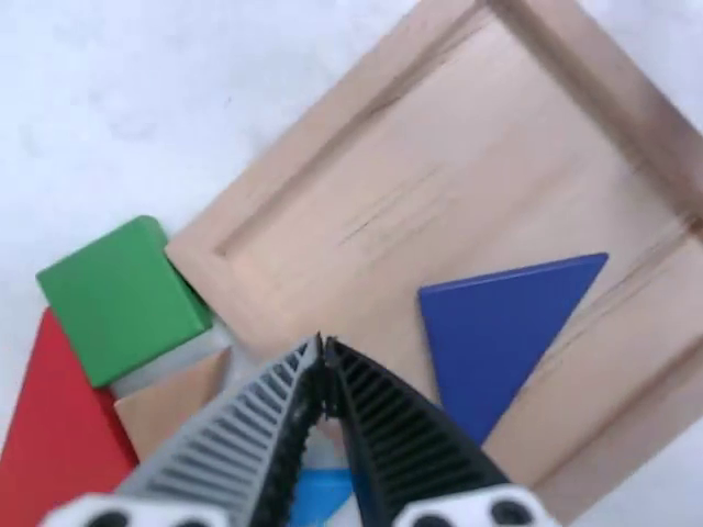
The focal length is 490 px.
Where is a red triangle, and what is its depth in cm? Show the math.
Location: (44, 440)
Opposite edges: (13, 414), (134, 450)
Apparent size = sqrt((134 - 13)**2 + (450 - 414)**2) = 126 px
True size ~ 3.5 cm
Depth = focal length * true size / apparent size = 490 * 3.5 / 126 = 13.6 cm
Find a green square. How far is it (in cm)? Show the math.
Location: (122, 295)
Opposite edges: (93, 241), (156, 357)
Apparent size = sqrt((156 - 93)**2 + (357 - 241)**2) = 132 px
True size ~ 3.5 cm
Depth = focal length * true size / apparent size = 490 * 3.5 / 132 = 13.0 cm
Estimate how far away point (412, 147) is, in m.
0.13
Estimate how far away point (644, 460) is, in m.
0.12
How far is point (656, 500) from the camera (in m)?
0.13
